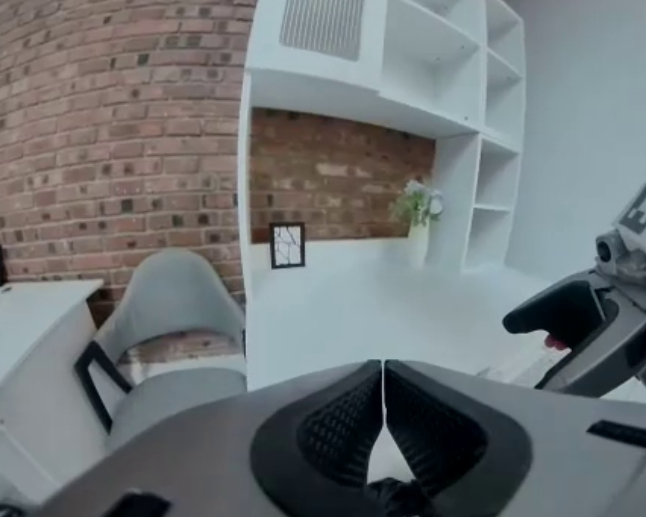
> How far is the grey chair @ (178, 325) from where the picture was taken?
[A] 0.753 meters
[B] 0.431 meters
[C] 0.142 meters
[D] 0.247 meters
A
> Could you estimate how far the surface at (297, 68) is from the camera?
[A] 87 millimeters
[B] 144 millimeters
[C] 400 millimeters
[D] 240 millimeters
C
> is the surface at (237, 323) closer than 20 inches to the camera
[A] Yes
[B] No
B
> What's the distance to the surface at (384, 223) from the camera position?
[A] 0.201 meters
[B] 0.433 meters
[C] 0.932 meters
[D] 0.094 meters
C
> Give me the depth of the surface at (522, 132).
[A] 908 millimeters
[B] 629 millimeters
B
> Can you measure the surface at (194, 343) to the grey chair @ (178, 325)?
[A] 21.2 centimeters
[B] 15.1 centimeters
B
